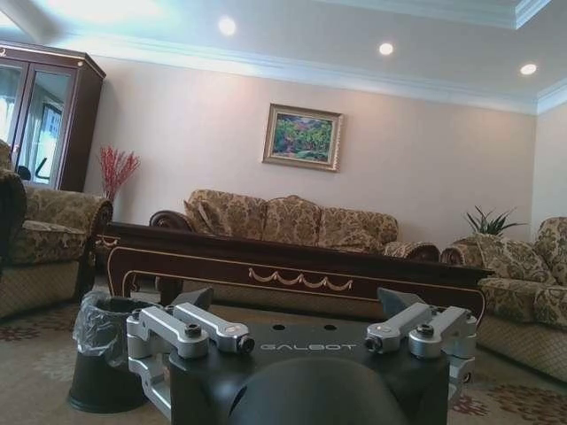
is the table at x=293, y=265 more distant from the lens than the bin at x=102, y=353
yes

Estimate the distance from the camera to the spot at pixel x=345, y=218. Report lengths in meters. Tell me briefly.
Somewhere near 3.33 m.

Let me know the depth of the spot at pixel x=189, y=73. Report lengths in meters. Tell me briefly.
I'd estimate 3.74 m.

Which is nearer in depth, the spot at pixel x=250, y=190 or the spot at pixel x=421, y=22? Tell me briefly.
The spot at pixel x=421, y=22, I think.

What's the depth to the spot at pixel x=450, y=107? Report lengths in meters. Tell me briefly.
3.84 m, roughly.

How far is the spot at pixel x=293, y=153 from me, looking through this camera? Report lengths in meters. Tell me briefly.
Close to 3.70 m.

